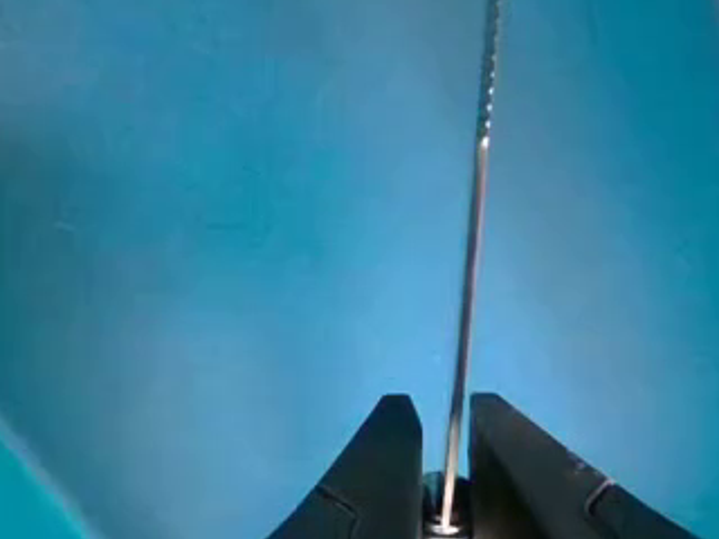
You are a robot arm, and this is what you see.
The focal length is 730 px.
the pale handle @ (446, 515) → the slim knife @ (477, 198) length - 7.1 centimetres
the slim knife @ (477, 198)/the pale handle @ (446, 515) farther from lens - the slim knife
more distant: the point at (201, 176) or the point at (259, 535) - the point at (259, 535)
